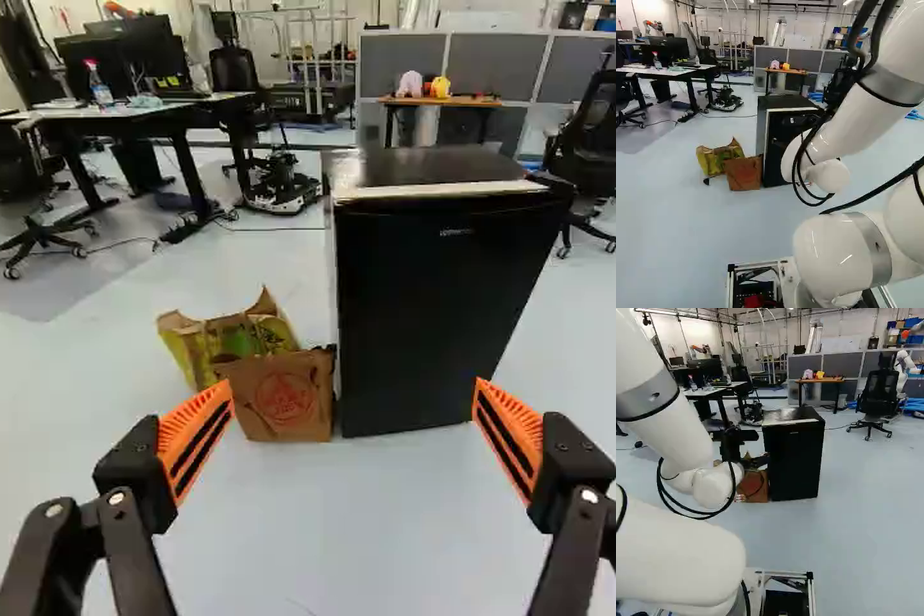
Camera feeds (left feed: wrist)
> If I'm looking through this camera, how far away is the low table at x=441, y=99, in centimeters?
Around 247.0 centimeters.
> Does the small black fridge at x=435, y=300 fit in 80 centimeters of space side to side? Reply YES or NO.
YES.
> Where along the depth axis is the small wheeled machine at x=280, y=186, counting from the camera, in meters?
Around 2.453 meters.
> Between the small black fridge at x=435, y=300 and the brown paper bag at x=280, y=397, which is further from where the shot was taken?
The brown paper bag.
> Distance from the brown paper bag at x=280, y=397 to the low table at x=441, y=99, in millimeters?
Around 2716 millimeters.
